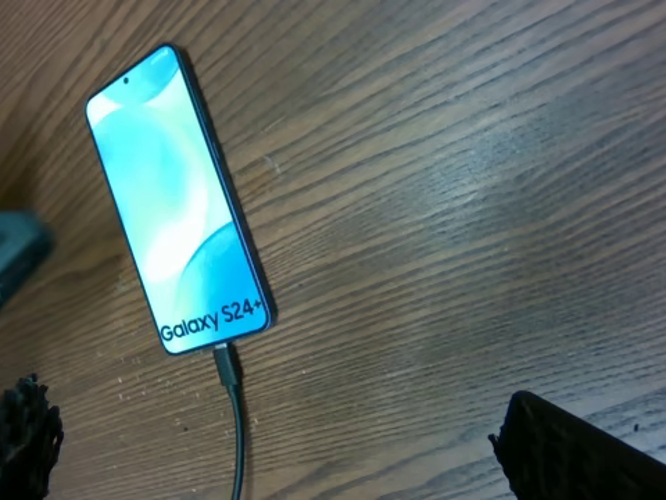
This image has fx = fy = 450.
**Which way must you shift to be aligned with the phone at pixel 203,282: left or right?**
Left

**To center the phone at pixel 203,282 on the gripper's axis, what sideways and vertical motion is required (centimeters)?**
Left by 4.6 cm; down by 4.5 cm

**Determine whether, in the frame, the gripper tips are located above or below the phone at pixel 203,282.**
Below

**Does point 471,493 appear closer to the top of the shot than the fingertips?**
No

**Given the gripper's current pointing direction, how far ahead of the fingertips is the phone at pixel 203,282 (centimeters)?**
~13.8 cm

